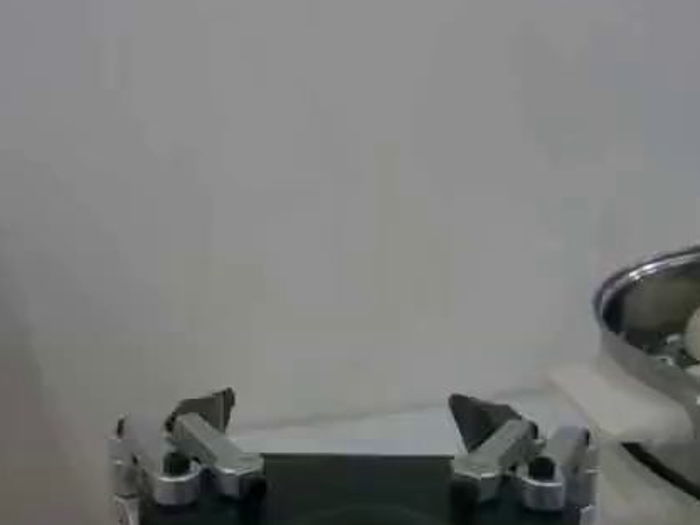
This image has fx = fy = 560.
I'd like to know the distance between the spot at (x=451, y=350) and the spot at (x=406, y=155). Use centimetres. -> Approximately 24.8 cm.
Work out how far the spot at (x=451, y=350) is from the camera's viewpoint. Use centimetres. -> Estimated at 70.2 cm.
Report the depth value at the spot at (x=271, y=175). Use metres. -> Maybe 0.656 m.
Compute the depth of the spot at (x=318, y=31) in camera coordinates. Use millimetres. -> Maybe 611 mm.
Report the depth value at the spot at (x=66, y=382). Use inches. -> Estimated at 29.3 in.
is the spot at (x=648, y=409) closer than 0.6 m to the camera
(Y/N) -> Y.
